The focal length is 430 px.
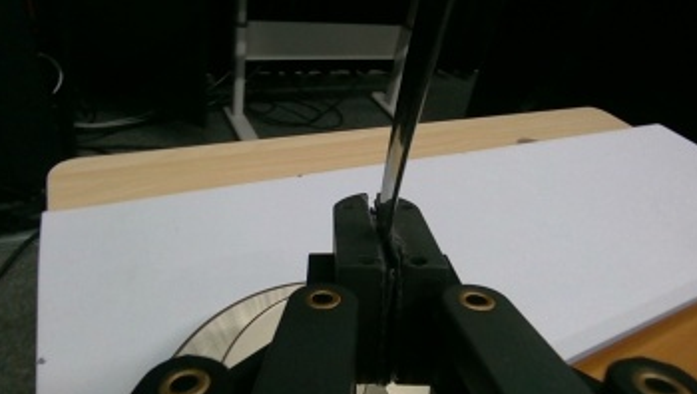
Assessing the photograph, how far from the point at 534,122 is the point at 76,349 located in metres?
0.616

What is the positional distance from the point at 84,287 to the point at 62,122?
1199 millimetres

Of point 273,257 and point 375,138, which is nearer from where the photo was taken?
point 273,257

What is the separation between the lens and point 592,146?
57.5cm

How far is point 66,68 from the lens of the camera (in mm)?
1273

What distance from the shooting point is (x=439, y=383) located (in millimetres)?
76

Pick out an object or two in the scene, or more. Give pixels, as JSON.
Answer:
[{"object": "plate", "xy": [230, 327]}, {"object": "spoon", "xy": [415, 84]}]

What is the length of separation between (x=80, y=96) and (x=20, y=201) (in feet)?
1.619

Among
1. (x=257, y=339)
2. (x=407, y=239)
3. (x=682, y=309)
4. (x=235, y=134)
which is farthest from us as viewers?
(x=235, y=134)

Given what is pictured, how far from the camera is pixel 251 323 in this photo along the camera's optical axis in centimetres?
17.8

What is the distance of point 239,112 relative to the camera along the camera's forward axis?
168.7cm

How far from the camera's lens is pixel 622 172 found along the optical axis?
20.97 inches

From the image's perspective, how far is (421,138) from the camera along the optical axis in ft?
1.761

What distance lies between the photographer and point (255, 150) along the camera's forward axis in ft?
1.480

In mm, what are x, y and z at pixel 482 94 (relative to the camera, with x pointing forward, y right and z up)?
(1718, 526, 403)

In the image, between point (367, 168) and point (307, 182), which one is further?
point (367, 168)

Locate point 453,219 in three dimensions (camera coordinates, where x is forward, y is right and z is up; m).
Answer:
(0.393, 0.094, -0.021)

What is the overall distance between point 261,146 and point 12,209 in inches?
41.18
